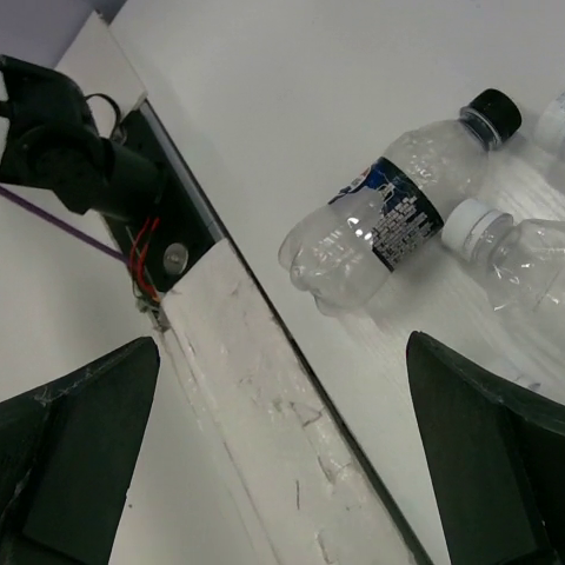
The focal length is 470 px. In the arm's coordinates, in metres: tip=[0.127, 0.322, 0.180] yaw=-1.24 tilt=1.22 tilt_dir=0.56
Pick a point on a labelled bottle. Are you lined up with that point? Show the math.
Labelled bottle: pixel (344, 250)
Where the gripper would land if lowered vertically: (430, 378)
Gap right in the picture ≈ -0.024 m
Gap up in the picture ≈ 0.069 m
Picture right, in the arm's axes = (cos(yaw), sin(yaw)) = (cos(-1.24), sin(-1.24)) = (0.325, -0.946)
Picture up, in the arm's axes = (-sin(yaw), cos(yaw)) = (0.946, 0.325)
Move = gap right * picture right + gap up * picture up = -0.024 * (0.325, -0.946) + 0.069 * (0.946, 0.325) = (0.057, 0.045) m
Target = tip + move = (0.127, 0.322) + (0.057, 0.045) = (0.184, 0.367) m
Distance to move = sqrt(0.057^2 + 0.045^2) = 0.073 m
Lined up (within 0.02 m)? 0.073 >= 0.02, so no
